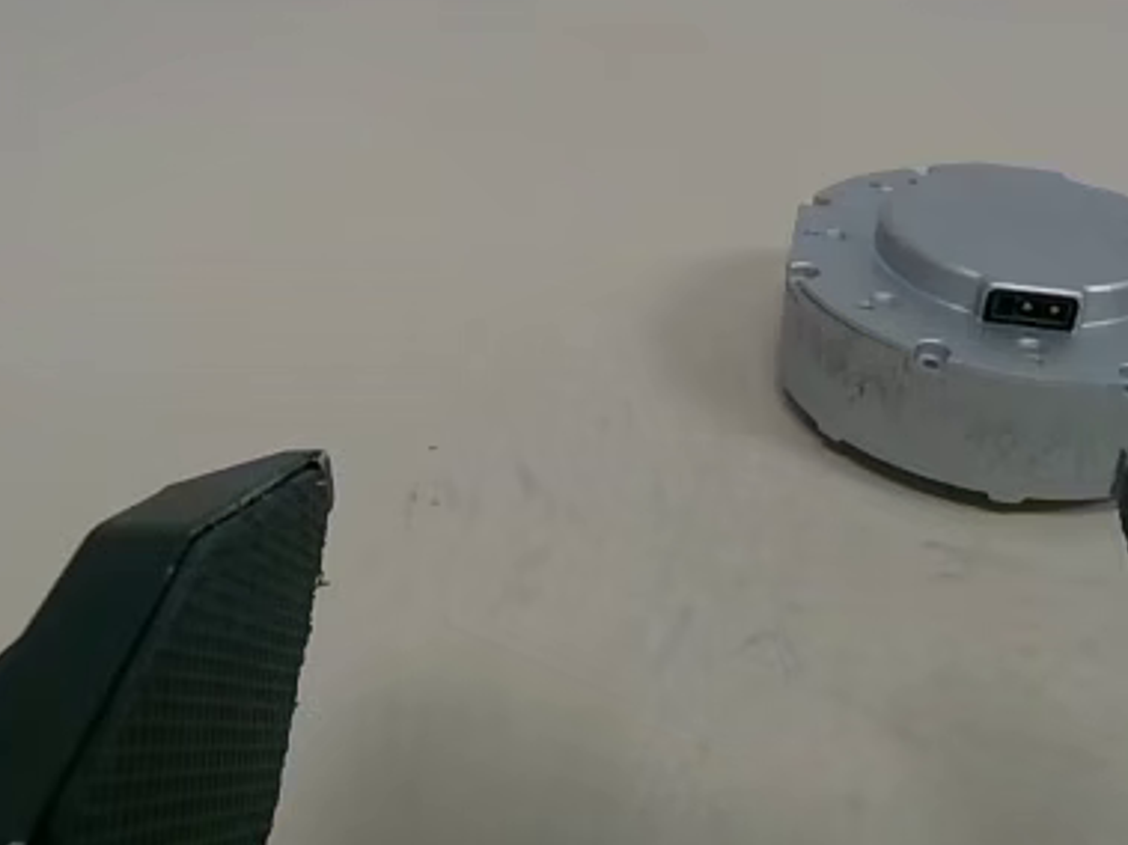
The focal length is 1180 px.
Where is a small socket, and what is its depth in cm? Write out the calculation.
Pixel: (1034, 310)
Edge pixels: (984, 303), (1079, 312)
Size in pixels = sqrt((1079 - 984)^2 + (312 - 303)^2) = 95 px
True size ≈ 1.5 cm
Distance from the camera = focal length * true size / size in pixels = 1180 * 1.5 / 95 = 18.6 cm
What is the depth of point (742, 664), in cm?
16.7
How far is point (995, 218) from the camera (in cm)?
20.7
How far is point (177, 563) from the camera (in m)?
0.07
